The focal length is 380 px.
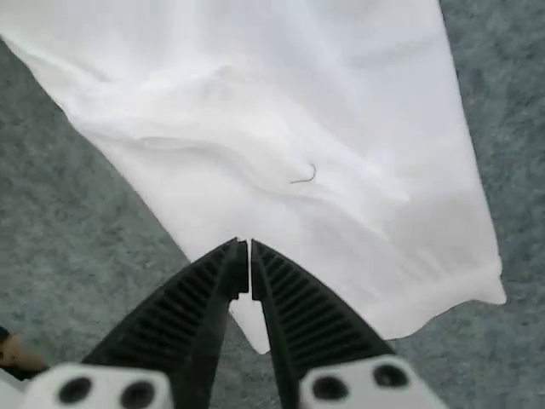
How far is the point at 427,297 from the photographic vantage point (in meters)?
0.192

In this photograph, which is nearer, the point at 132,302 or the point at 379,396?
the point at 379,396

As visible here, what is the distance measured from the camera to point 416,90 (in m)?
0.147

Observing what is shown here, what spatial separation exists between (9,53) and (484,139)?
0.626 ft

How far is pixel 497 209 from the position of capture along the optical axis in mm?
167

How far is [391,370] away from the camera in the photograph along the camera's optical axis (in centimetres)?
7.8

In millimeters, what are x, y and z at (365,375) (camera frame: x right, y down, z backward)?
(17, 33, -75)

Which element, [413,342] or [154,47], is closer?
[154,47]

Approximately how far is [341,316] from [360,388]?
25mm

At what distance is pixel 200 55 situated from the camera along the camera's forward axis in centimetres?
14.7

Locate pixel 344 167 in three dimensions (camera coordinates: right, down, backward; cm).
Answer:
(2.8, -1.6, -16.3)

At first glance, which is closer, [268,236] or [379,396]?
[379,396]

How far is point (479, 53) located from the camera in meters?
0.138

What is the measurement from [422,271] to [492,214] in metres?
0.040

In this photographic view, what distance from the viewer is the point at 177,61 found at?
0.149 meters

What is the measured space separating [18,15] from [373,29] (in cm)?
13.2

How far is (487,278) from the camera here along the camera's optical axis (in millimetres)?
183
